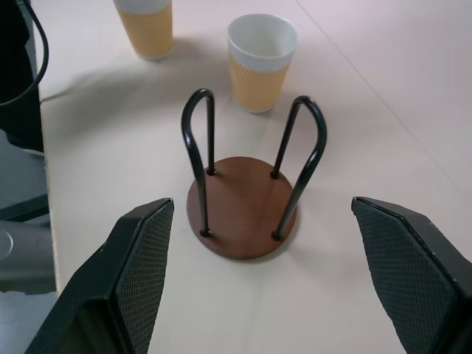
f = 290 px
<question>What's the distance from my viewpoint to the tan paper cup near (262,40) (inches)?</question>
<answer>12.4 inches</answer>
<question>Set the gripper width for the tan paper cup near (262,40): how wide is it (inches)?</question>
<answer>2.3 inches</answer>
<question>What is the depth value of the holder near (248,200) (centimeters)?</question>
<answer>27.8 centimeters</answer>
